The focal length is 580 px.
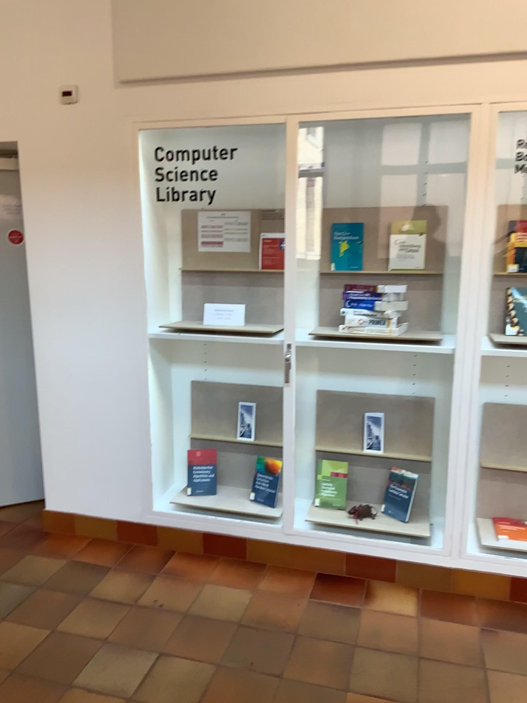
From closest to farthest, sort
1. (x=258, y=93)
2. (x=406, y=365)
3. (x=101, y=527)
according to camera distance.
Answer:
(x=258, y=93) → (x=406, y=365) → (x=101, y=527)

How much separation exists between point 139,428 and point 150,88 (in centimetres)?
166

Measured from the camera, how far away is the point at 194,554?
300cm

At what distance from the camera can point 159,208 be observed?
3121mm

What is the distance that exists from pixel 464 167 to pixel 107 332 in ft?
6.29

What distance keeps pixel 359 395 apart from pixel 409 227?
0.90 m

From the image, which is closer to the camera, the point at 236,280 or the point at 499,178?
the point at 499,178

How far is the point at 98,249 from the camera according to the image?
2.93 meters

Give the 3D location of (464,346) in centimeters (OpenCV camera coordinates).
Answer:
(88, 1, 255)

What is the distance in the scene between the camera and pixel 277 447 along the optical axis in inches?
127

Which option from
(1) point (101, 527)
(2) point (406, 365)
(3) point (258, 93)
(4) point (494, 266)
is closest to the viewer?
(3) point (258, 93)

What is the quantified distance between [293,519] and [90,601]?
105 cm

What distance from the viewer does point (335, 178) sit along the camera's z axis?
2.93 meters

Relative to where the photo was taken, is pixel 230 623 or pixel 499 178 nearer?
pixel 230 623

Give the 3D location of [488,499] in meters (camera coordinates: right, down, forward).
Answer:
(1.14, 0.79, 2.95)

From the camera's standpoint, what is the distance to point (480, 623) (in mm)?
2473

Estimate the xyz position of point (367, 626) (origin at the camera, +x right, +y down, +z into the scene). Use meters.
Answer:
(0.44, 1.19, 2.46)

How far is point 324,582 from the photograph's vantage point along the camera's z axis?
9.14 feet

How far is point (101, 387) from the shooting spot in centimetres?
307

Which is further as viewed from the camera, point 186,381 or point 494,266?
point 186,381

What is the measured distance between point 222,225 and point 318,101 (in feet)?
2.82

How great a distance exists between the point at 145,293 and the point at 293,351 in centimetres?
83

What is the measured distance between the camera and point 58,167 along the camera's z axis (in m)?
2.91
